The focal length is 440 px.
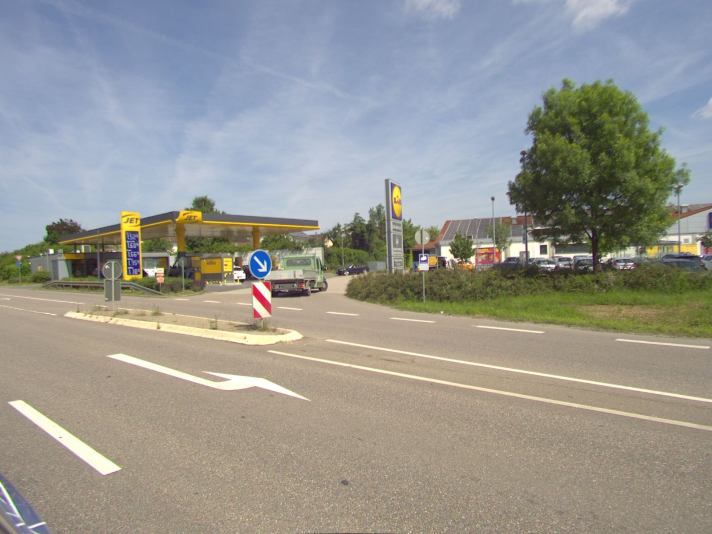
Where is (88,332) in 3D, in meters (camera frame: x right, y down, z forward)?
(-6.89, 1.63, 11.38)

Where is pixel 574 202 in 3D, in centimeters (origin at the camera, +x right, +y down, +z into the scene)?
(790, -226, 1610)

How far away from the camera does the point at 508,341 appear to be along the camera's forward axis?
909cm

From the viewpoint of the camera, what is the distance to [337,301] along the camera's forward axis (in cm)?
2067

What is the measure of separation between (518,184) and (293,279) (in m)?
11.1

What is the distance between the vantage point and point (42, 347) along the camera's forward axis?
29.8ft

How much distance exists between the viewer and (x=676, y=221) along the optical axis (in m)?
16.3

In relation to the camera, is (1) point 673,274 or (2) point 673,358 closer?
(2) point 673,358

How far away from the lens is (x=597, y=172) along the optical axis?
15372 millimetres

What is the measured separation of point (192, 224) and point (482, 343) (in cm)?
3228

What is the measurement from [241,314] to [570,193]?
41.0 feet

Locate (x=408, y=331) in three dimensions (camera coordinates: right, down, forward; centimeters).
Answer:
(128, 151, 1074)

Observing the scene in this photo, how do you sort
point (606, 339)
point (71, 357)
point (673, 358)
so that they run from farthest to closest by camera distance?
point (606, 339) > point (71, 357) > point (673, 358)

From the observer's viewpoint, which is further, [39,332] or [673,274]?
[673,274]

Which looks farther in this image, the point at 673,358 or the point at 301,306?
the point at 301,306

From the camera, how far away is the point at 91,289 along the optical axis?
34.7 m

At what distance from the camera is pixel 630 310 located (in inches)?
518

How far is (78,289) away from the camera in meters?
36.8

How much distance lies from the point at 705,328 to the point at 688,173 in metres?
7.35

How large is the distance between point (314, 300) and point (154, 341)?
12.4 m

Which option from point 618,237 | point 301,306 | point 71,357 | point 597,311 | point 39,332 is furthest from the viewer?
point 301,306

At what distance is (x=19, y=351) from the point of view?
28.1 feet

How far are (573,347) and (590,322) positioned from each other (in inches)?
139
